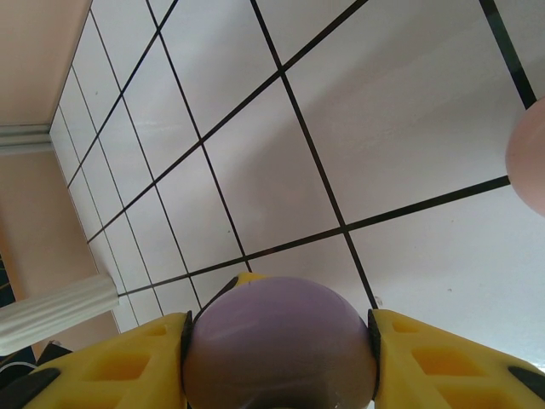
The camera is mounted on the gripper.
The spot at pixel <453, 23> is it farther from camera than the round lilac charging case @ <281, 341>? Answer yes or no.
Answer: Yes.
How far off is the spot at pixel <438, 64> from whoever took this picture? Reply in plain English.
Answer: I'd say 14.1 centimeters.
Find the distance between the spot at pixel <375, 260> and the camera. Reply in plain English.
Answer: About 18.5 centimeters.
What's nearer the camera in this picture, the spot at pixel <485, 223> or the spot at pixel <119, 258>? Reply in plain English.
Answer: The spot at pixel <485, 223> is in front.
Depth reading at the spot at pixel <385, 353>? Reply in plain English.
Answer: The spot at pixel <385, 353> sits about 7.3 centimeters away.
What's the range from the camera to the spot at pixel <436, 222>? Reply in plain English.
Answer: Close to 15.7 centimeters.
